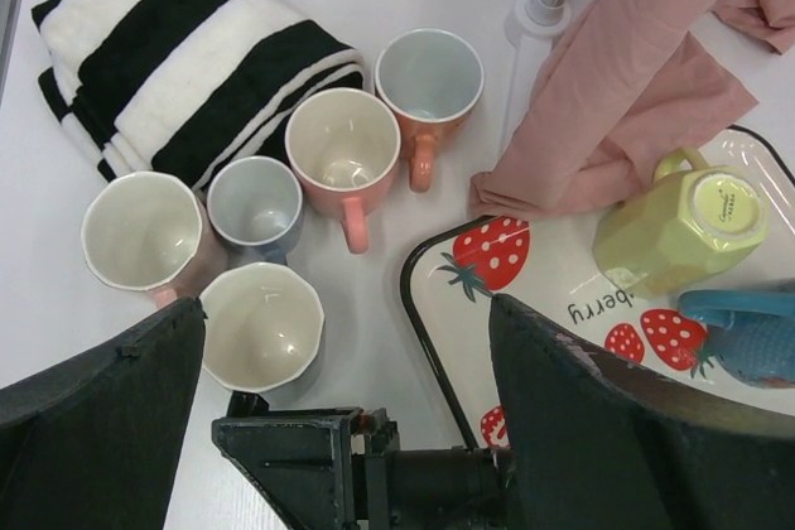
Q: If the gripper moved right, as seen from its wrist camera, would that carry it toward the blue mug located at x=794, y=329?
A: Yes
Q: If you number the objects in this photo along a horizontal line so that the blue mug located at x=794, y=329 gets a smaller number than the handle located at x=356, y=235, do you start counting from the left or right?
A: Right
Q: If the photo were cut vertically halfway between the yellow-green mug located at x=683, y=231 and the handle, would the handle be on the right or left piece?
A: Left
